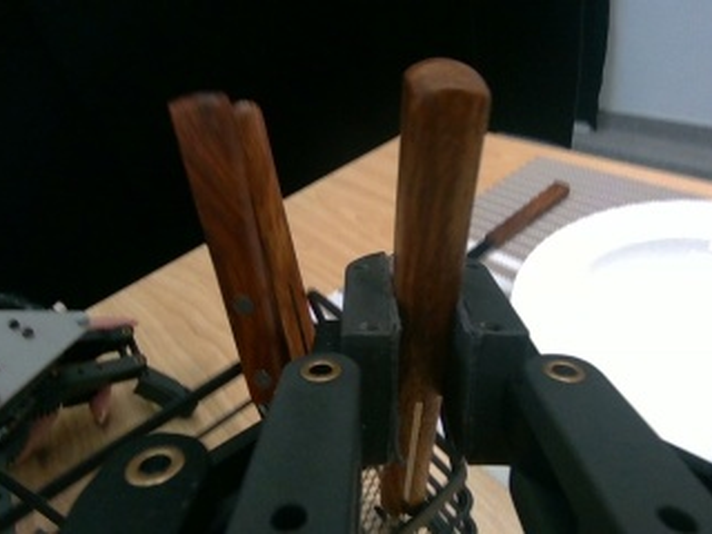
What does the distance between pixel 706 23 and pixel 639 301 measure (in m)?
1.64

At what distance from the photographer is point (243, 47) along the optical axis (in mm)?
1132

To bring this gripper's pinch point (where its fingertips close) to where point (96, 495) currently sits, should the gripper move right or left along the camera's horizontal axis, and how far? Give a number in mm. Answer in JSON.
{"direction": "left", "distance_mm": 41}

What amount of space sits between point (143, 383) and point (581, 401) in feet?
1.00

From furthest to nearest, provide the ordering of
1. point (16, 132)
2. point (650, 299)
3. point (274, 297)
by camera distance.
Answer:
point (16, 132), point (650, 299), point (274, 297)

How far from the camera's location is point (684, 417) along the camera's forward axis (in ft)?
0.77

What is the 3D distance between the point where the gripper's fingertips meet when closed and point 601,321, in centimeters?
23.3

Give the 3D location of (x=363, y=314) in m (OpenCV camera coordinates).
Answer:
(0.001, 0.008, 0.081)

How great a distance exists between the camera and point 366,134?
1.43 meters

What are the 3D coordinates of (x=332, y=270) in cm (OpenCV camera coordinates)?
(-2.0, 0.3, 42.2)

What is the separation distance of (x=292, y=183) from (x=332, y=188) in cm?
82.2

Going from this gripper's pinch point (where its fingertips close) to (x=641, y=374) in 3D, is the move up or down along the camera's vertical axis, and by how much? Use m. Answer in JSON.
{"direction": "down", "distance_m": 0.051}

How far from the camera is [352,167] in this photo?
0.58 metres

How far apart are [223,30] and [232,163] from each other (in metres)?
1.11

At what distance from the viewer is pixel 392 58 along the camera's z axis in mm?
1389

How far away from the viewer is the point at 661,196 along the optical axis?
39.5 centimetres

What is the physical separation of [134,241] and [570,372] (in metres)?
1.21

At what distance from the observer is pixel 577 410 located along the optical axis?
62 millimetres

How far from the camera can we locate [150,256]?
118.3 centimetres

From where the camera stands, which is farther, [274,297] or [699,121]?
[699,121]

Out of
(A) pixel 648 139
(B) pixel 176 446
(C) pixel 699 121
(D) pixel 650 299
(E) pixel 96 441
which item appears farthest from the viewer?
(A) pixel 648 139

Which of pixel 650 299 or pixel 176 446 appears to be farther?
pixel 650 299

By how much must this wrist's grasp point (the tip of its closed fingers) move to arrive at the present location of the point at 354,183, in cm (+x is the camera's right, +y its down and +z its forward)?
(-1.3, -10.2, 43.3)

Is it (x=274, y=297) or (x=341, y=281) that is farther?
(x=341, y=281)

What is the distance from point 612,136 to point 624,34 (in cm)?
35.5

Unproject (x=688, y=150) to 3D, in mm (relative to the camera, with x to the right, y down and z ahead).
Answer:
(1144, -402, 1617)

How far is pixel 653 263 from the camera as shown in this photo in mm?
314
